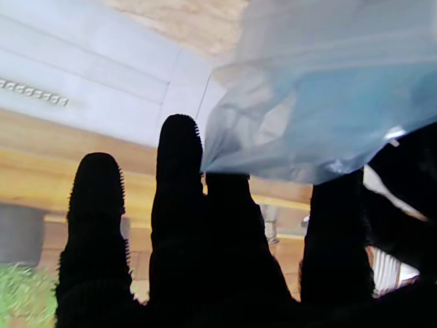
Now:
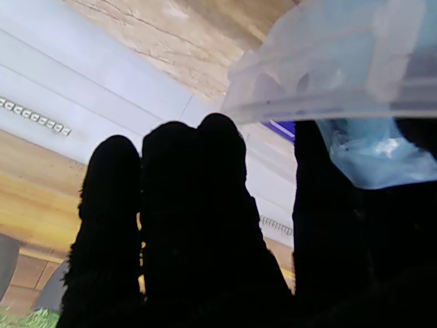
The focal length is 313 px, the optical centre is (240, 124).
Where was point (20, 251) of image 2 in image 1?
[45, 218]
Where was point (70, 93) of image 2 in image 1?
[59, 61]
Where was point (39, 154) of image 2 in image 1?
[42, 127]
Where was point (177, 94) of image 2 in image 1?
[166, 49]
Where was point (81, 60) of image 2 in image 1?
[64, 26]
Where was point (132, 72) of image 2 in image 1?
[118, 32]
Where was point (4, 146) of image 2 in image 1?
[5, 124]
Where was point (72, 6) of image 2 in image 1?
out of view
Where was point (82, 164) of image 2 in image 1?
[86, 130]
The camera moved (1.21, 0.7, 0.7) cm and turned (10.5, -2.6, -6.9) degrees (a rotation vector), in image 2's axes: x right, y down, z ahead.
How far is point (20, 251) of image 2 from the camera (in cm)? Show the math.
Same point in image 1: (45, 218)
Lens distortion: small
Corrected for the turn = (45, 218) rotated by (-10.5, 2.6, 6.9) degrees = (38, 256)
Disparity in x = 38 − 20 = 18 px
Pixels from centre = 38 − 240 = -202 px
Depth = (focal length × move right − pixels from centre × move ahead) / disparity = (313 × 1.21 − (-202) × 0.7) / 18 = (378.73 − (-141.4)) / 18 = 520.13 / 18 = 28.9 cm
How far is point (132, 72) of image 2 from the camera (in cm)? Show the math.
Same point in image 1: (118, 32)
Lens distortion: small
Corrected for the turn = (118, 32) rotated by (-10.5, 2.6, 6.9) degrees = (146, 80)
Disparity in x = 146 − 132 = 14 px
Pixels from centre = 146 − 240 = -94 px
Depth = (focal length × move right − pixels from centre × move ahead) / disparity = (313 × 1.21 − (-94) × 0.7) / 14 = (378.73 − (-65.8)) / 14 = 444.53 / 14 = 31.8 cm
